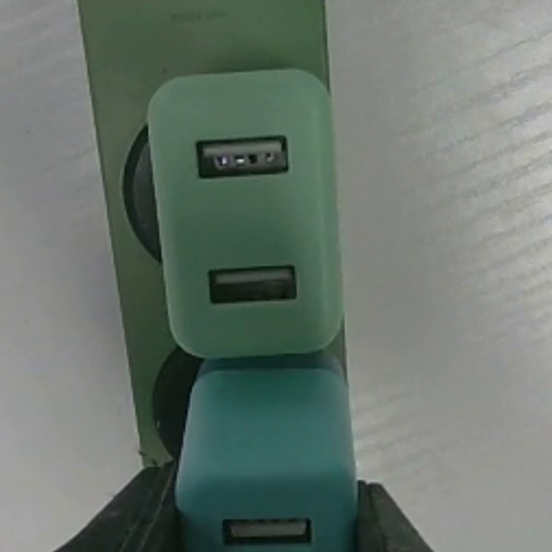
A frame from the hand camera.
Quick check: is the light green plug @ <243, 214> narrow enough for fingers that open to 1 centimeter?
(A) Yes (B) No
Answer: (B) No
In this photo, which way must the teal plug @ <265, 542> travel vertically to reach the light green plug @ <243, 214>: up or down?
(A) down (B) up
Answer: (B) up
